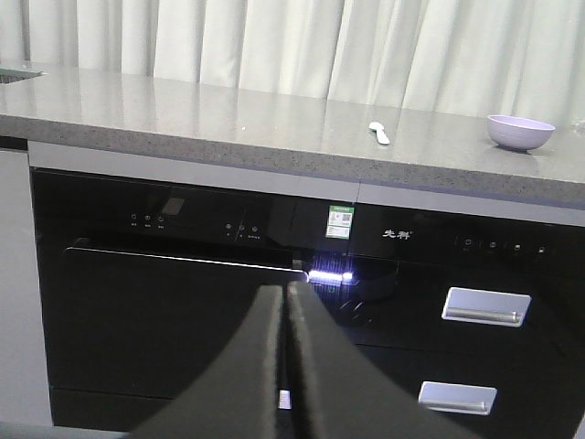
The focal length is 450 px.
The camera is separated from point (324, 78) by 1.4m.
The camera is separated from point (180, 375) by 1.0m.
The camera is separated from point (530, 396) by 1.0m.
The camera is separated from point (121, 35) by 1.4m.
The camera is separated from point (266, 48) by 1.3m.
